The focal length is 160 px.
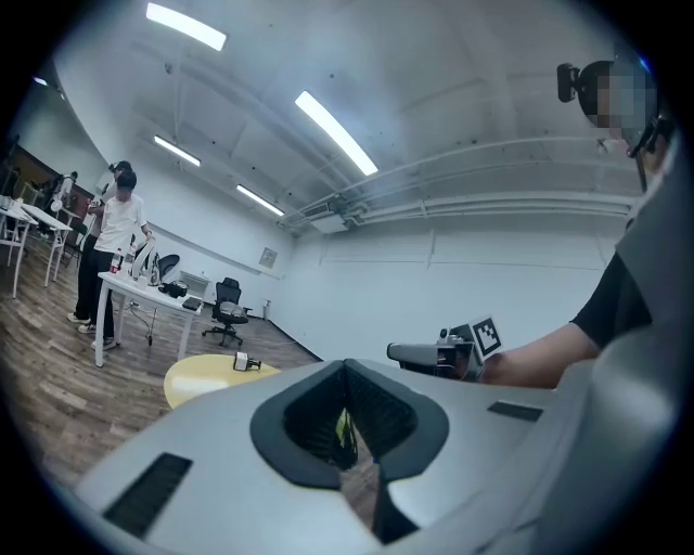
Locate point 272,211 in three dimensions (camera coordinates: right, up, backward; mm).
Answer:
(-2403, 2019, -4798)

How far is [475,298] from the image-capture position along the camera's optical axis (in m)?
1.924

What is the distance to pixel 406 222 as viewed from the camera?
3.136 m

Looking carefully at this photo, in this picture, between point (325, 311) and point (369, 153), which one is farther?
point (325, 311)

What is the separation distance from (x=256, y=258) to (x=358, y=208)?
151.18 inches

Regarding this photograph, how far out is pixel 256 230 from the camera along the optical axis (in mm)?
4955

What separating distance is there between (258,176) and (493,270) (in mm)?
5222

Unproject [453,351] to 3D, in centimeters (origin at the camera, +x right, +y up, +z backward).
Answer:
(16.3, -11.9, -21.4)

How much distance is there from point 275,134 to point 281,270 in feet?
14.268

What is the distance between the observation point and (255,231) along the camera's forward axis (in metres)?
4.932

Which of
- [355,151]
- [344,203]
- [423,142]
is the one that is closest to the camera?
[355,151]

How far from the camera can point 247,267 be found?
4.887m

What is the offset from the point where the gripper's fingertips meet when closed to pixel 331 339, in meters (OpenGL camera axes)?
(-0.354, -1.309, -3.171)

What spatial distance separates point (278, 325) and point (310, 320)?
5.306 ft

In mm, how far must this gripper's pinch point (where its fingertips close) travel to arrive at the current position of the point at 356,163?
2365

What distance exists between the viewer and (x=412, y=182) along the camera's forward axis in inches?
104.82

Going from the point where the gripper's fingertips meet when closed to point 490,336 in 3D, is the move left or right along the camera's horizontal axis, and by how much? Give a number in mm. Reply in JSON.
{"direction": "right", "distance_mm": 223}

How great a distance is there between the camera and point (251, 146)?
8.755 ft

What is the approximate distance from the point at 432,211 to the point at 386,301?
1665 millimetres

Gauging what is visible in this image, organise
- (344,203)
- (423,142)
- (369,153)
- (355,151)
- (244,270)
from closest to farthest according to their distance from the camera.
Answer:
(355,151) → (423,142) → (369,153) → (344,203) → (244,270)

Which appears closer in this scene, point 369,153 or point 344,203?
point 369,153

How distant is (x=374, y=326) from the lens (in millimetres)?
2783

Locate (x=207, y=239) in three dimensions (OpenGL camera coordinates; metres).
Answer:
(-4.117, 1.055, -3.902)

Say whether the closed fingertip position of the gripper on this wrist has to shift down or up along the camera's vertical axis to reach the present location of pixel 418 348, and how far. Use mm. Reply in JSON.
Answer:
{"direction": "down", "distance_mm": 58}

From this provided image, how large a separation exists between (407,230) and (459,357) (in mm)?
3183

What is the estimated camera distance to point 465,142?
1851 millimetres
